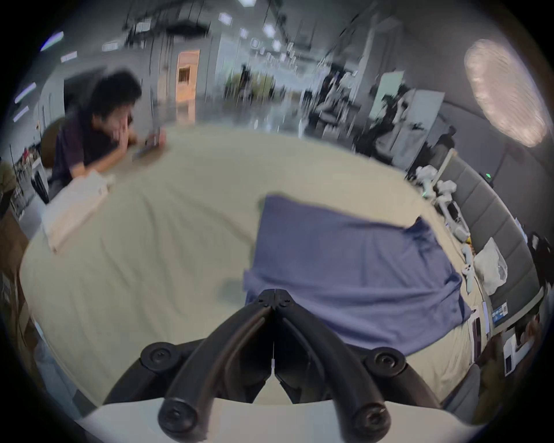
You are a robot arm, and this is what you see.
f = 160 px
[INFO] depth order the spot at (149, 319) vs the spot at (316, 127) - farther: The spot at (316, 127).
[INFO] depth order the spot at (301, 326) vs the spot at (210, 265) - farther: The spot at (210, 265).
[INFO] depth order the spot at (367, 141) vs the spot at (275, 206) - farther: The spot at (367, 141).
[INFO] the spot at (240, 104) camera depth: 4.20 m.
[INFO] dist the spot at (210, 265) to the spot at (240, 104): 5.56 m.
